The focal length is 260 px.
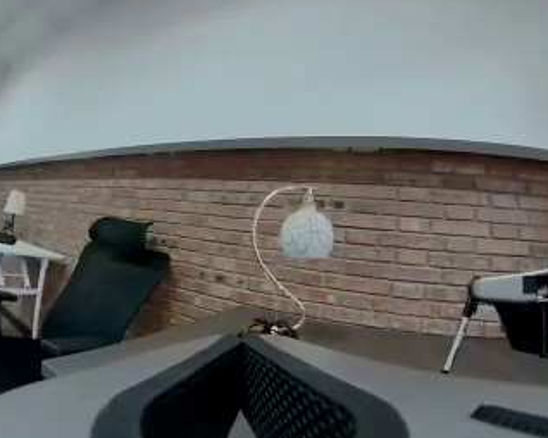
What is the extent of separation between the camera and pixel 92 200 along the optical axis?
55.58 inches

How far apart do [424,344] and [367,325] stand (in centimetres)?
22.3

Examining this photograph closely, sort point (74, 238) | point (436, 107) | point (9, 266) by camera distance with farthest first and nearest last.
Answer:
point (9, 266), point (74, 238), point (436, 107)

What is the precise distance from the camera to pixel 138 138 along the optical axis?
1.212 metres

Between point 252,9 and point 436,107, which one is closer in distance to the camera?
point 436,107

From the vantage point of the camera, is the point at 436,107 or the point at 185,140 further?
the point at 185,140

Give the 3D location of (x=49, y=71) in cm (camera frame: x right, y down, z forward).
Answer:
(-221.2, -147.1, 178.5)

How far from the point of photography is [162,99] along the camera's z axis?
1.217m

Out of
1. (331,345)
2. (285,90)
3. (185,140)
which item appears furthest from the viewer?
(185,140)

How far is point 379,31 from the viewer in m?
0.961

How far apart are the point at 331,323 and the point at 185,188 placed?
35.24 inches

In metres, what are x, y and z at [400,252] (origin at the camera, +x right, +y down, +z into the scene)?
(0.474, 0.128, 0.945)

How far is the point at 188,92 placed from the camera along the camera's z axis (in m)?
1.175

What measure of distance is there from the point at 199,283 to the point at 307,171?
2.257 feet

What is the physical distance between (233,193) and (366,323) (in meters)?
0.762

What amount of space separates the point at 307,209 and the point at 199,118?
77.2 cm

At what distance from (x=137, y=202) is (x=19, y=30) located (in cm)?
322.8

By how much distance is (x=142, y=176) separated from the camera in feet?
4.343

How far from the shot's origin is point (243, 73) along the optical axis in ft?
3.621

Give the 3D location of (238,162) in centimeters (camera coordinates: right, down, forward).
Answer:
(-16.1, -26.0, 117.6)

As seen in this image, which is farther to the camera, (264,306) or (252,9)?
(252,9)

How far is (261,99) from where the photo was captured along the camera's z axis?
1.055 meters

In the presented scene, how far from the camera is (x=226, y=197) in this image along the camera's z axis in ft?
3.821
